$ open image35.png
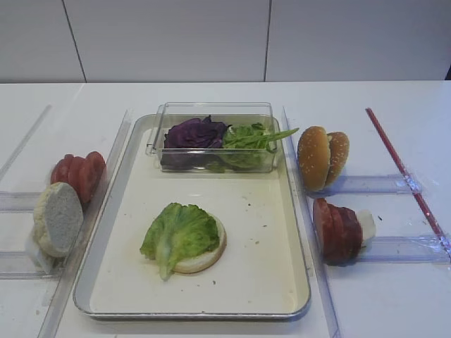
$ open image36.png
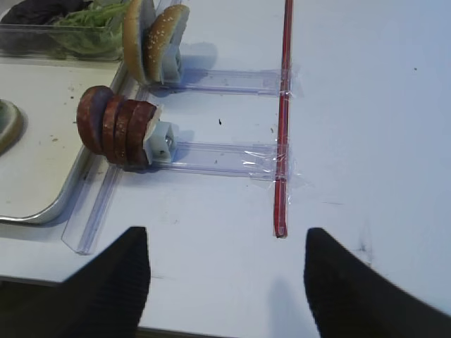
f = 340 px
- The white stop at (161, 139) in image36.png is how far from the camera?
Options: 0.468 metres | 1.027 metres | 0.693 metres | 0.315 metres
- 0.315 metres
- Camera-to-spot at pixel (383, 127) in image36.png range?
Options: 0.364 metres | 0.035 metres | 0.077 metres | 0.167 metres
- 0.364 metres
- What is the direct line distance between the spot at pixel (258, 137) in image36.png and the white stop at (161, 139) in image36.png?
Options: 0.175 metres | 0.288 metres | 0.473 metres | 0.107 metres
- 0.107 metres
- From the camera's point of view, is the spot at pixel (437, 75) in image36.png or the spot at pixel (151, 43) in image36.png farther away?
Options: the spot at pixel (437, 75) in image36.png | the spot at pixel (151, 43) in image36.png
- the spot at pixel (437, 75) in image36.png
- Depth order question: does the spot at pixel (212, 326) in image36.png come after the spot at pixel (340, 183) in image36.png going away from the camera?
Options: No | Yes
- No
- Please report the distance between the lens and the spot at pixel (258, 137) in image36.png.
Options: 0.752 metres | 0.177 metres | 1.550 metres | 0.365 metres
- 0.365 metres
